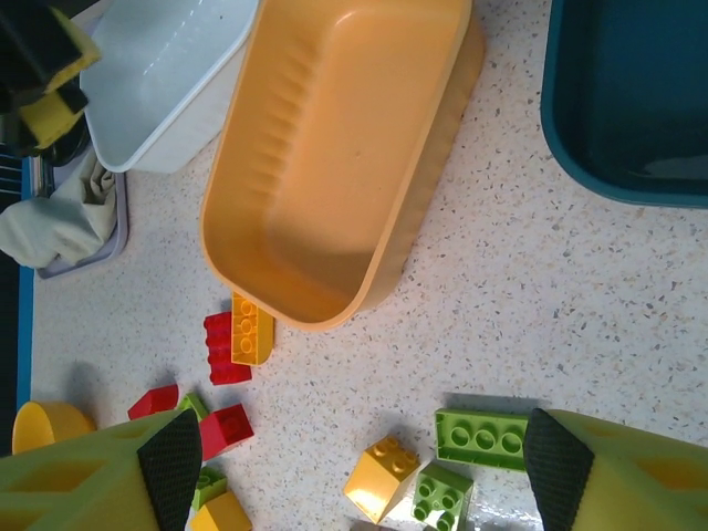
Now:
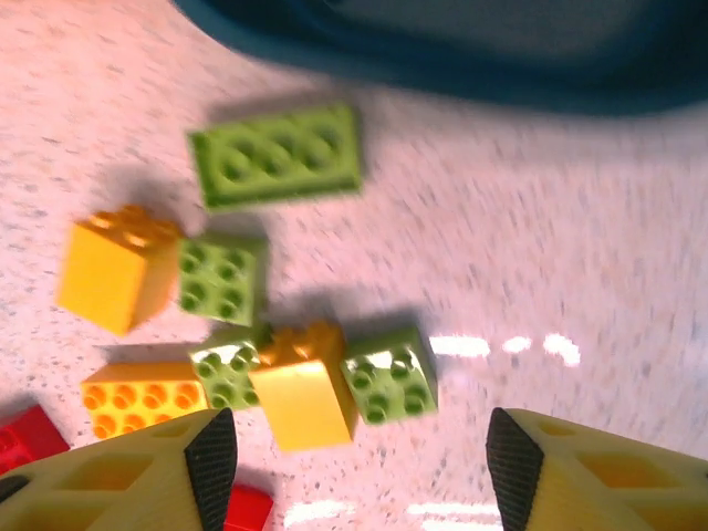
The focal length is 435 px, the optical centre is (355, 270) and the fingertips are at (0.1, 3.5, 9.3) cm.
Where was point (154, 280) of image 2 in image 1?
[399, 490]
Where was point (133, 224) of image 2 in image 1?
[393, 454]
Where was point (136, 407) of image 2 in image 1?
out of view
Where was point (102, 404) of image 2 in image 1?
out of view
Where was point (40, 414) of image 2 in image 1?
out of view
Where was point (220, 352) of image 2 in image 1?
out of view
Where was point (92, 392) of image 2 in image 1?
out of view
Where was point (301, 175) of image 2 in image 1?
[500, 451]
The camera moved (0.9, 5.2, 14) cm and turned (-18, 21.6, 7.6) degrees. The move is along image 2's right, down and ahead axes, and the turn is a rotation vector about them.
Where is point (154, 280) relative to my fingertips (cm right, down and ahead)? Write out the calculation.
Match in image 1: (399, 490)
Lens distortion: small
Corrected for the turn = (399, 490) rotated by (18, -21.6, -7.6) degrees = (253, 343)
Disparity in x = 253 - 154 = 99 px
Pixels from centre = 253 - 355 = -102 px
Depth = (focal length * move right - pixels from centre * move ahead) / disparity = (435 * 0.9 - (-102) * 14) / 99 = (391.5 - (-1428)) / 99 = 1819.5 / 99 = 18.4 cm
Right of the camera = (x - centre x) * depth / focal length = (154 - 355) * 18.4 / 435 = -8.5 cm
Down from the camera = (y - centre y) * depth / focal length = (280 - 270) * 18.4 / 435 = 0.4 cm
Offset = (right, down, depth) - fingertips = (-8.5, 0.4, 18.4) - (0.1, 3.5, 9.3) = (-8.6, -3.1, 9.1) cm
Is that point where the fingertips would close? no
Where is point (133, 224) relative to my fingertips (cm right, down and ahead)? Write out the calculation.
Match in image 1: (393, 454)
Lens distortion: small
Corrected for the turn = (393, 454) rotated by (18, -21.6, -7.6) degrees = (242, 314)
Disparity in x = 242 - 133 = 109 px
Pixels from centre = 242 - 355 = -113 px
Depth = (focal length * move right - pixels from centre * move ahead) / disparity = (435 * 0.9 - (-113) * 14) / 109 = (391.5 - (-1582)) / 109 = 1973.5 / 109 = 18.1 cm
Right of the camera = (x - centre x) * depth / focal length = (133 - 355) * 18.1 / 435 = -9.2 cm
Down from the camera = (y - centre y) * depth / focal length = (224 - 270) * 18.1 / 435 = -1.9 cm
Offset = (right, down, depth) - fingertips = (-9.2, -1.9, 18.1) - (0.1, 3.5, 9.3) = (-9.3, -5.4, 8.8) cm
Is that point where the fingertips would close? no
